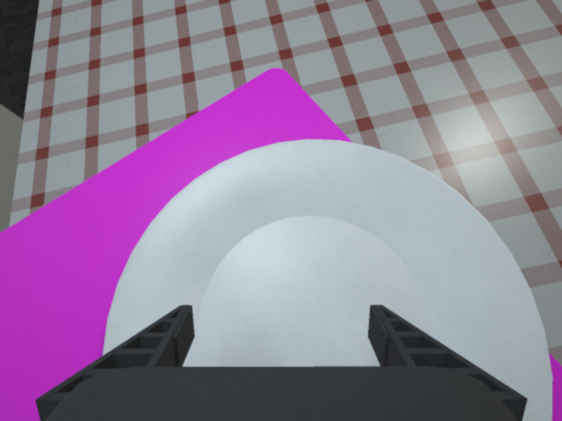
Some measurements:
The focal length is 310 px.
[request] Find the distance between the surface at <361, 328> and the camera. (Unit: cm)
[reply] It's about 18.9 centimeters away.
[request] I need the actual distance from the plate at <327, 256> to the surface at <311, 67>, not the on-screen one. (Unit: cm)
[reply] Somewhere around 17.1 centimeters.
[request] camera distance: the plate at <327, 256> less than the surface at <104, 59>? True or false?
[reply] True
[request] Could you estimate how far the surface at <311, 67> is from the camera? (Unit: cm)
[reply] That's 27.1 centimeters.
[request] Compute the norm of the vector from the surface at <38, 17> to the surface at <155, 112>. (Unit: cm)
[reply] roughly 21.1 centimeters
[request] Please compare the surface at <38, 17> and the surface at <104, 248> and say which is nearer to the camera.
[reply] The surface at <104, 248> is in front.
